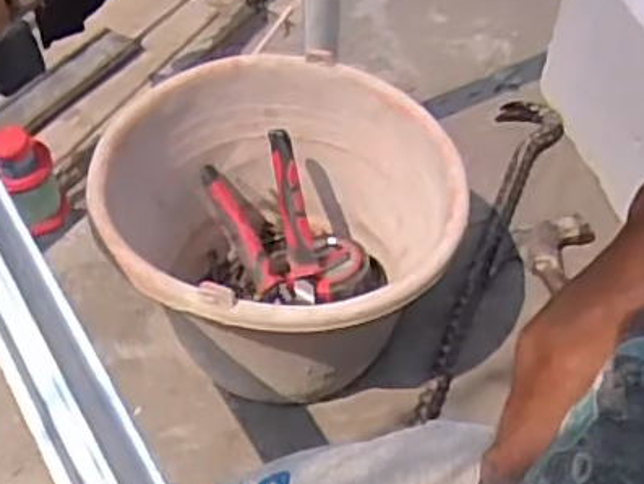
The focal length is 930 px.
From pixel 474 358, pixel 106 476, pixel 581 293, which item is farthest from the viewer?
pixel 474 358

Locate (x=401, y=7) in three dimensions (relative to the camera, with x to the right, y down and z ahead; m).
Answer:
(0.096, -0.286, 1.131)

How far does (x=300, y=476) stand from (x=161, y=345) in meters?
0.40

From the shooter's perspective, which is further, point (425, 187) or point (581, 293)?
point (425, 187)

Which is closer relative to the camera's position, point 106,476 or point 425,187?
point 106,476

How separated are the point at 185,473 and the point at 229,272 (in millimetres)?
196

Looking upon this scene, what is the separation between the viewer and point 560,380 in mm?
318

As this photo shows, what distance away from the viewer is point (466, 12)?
1.12 metres

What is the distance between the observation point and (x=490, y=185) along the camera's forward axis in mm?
943

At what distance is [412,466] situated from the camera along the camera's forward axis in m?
0.48

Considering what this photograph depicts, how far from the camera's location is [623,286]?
0.33 metres

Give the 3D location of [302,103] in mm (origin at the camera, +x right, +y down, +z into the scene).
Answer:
(-18, -122, 812)

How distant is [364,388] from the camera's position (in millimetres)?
835

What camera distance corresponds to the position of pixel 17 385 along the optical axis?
51.0 centimetres

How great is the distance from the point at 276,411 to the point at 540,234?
0.30 metres

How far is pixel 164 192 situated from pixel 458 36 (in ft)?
1.51

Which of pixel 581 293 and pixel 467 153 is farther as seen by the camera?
pixel 467 153

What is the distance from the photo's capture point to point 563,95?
97.4 cm

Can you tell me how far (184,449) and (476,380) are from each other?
0.26 m

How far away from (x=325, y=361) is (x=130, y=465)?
298mm

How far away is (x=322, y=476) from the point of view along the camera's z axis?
482mm

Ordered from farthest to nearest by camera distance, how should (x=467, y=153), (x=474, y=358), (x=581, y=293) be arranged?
1. (x=467, y=153)
2. (x=474, y=358)
3. (x=581, y=293)

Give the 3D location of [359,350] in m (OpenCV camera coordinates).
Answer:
(0.030, 0.087, 0.765)
